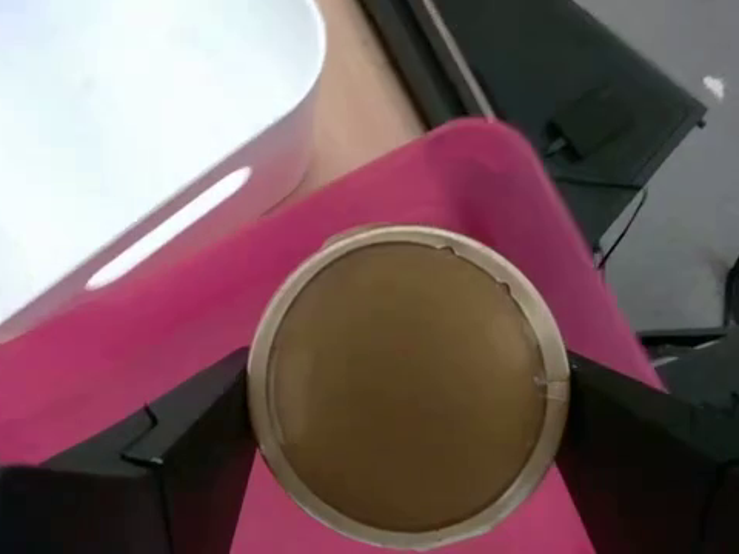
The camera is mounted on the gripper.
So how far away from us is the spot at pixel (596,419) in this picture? I'd say 82mm.
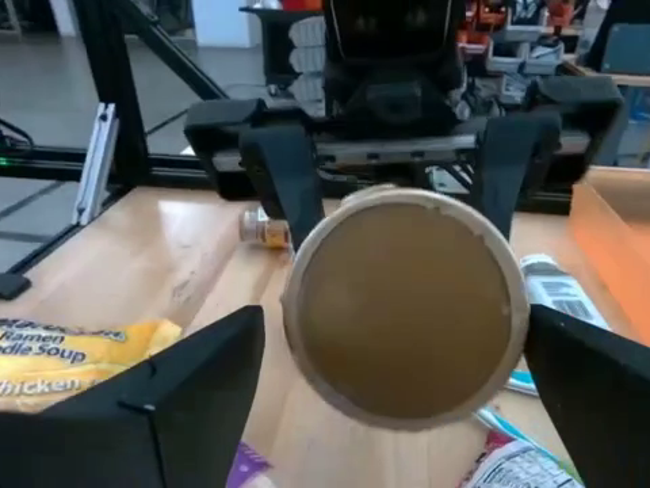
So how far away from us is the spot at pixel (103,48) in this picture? I'd say 505mm.
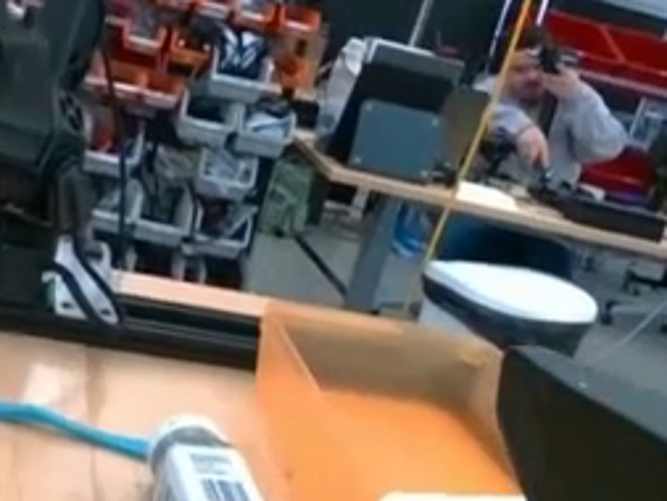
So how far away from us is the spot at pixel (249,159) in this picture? I'd say 2243mm.
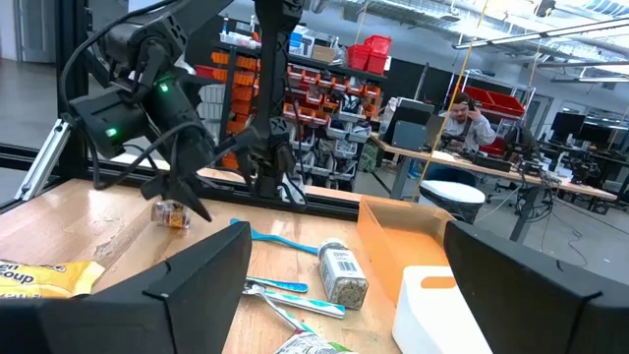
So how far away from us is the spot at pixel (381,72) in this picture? I'd say 2117mm.
